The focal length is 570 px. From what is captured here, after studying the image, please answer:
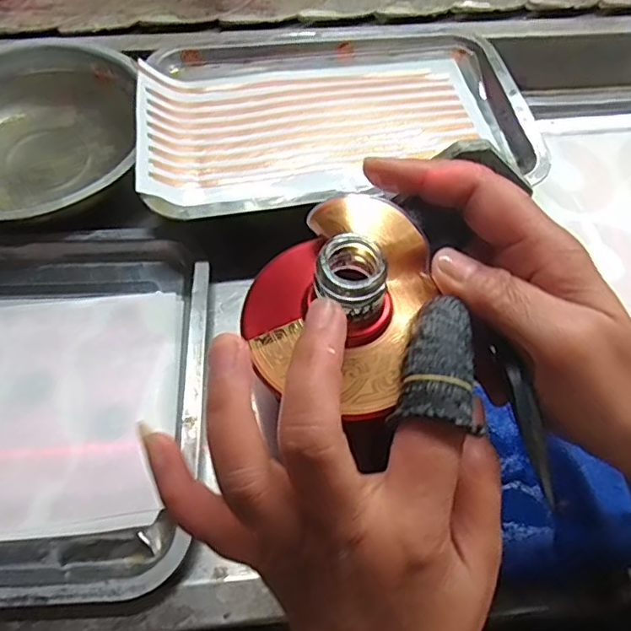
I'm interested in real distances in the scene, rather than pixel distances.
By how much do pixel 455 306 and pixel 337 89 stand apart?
0.336 meters

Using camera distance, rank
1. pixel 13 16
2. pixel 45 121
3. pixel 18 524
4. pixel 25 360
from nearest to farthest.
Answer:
pixel 18 524 < pixel 25 360 < pixel 45 121 < pixel 13 16

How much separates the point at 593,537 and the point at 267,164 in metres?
0.329

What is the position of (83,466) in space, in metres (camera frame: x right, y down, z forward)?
(-0.147, 0.096, 0.360)

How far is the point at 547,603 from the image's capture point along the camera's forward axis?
308mm

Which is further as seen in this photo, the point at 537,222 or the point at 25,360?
the point at 25,360

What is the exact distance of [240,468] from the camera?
0.577 ft

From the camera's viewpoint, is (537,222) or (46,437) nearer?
(537,222)

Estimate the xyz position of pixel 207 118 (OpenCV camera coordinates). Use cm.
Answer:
(-8.8, -16.0, 45.9)

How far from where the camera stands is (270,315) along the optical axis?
0.220 meters

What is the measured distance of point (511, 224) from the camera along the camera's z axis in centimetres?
21.3

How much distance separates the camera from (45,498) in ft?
1.156

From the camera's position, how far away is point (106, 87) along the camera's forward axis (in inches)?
19.97

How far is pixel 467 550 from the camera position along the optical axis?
208mm

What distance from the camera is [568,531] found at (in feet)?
1.034

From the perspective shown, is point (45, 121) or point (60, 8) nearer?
point (45, 121)

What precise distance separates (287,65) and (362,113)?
0.281 feet

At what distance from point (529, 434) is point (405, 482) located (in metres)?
0.058

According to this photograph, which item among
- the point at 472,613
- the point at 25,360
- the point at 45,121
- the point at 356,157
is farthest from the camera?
the point at 45,121

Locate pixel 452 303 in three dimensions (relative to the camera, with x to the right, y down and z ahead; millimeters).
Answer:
(51, -5, 212)

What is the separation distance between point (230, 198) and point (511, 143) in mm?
225

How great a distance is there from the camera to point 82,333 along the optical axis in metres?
0.406

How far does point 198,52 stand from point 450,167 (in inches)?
14.00
